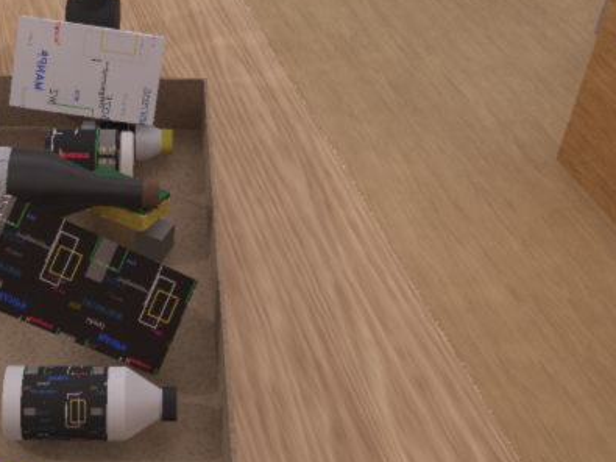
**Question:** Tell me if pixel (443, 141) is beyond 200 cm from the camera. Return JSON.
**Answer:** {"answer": true}

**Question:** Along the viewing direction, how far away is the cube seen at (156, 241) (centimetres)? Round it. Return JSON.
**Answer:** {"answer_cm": 100}

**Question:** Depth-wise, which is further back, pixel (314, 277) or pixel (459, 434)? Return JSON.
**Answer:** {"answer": "pixel (314, 277)"}

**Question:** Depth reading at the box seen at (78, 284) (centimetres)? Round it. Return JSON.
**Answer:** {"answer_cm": 83}

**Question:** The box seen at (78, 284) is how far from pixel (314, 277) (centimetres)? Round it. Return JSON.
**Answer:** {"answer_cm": 29}

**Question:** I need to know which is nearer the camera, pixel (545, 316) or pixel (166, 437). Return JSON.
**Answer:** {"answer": "pixel (166, 437)"}

